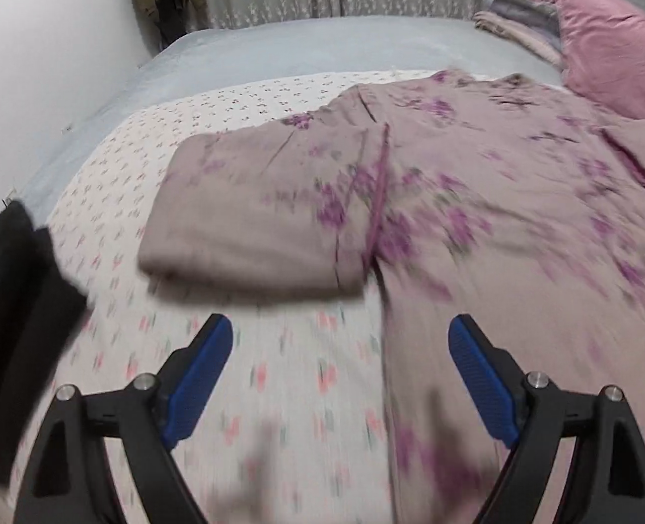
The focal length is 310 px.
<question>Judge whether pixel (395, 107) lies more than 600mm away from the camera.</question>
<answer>no</answer>
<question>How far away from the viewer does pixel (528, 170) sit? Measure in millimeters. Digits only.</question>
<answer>231</answer>
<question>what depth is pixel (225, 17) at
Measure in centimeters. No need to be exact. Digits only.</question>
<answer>155</answer>
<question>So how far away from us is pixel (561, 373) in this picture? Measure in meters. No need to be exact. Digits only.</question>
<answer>0.13</answer>
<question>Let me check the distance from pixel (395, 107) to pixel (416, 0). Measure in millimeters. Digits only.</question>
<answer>2146</answer>
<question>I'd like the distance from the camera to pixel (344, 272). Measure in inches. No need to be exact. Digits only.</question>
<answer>8</answer>
